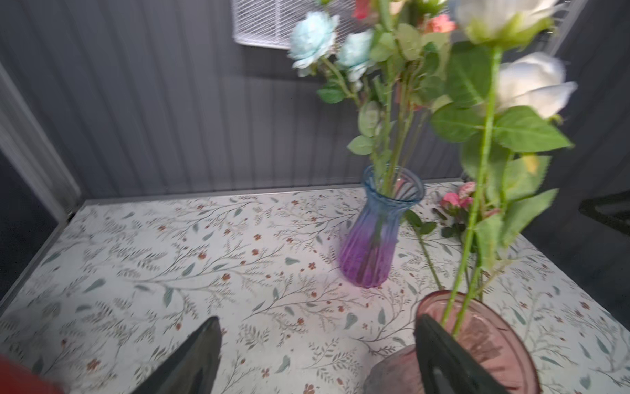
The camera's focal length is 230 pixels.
[request] is the point at (484, 48) further away than 10 centimeters from cam
[1] Yes
[2] No
[reply] 1
[request] Between the point at (341, 305) and the point at (290, 355), how far is it?
[1] 44.1 centimeters
[2] 28.7 centimeters
[3] 18.7 centimeters
[4] 12.2 centimeters
[reply] 4
[request] What is the distance between the camera and the point at (341, 305)?
[1] 26.6 centimeters
[2] 43.8 centimeters
[reply] 2
[request] Going by depth from the camera, is the point at (552, 94) the nearer one relative to the point at (171, 341)?
[1] Yes
[2] No
[reply] 1
[request] the depth at the point at (563, 178)?
[1] 59.3 centimeters
[2] 117.2 centimeters
[3] 231.6 centimeters
[4] 30.0 centimeters
[reply] 1
[request] Please report the distance between the lens and the point at (488, 304).
[1] 5.6 centimeters
[2] 23.1 centimeters
[3] 11.4 centimeters
[4] 47.0 centimeters
[reply] 4
[request] how far away is the point at (290, 355) from the camera in this shot
[1] 18.4 centimeters
[2] 4.6 centimeters
[3] 36.9 centimeters
[4] 9.2 centimeters
[reply] 3
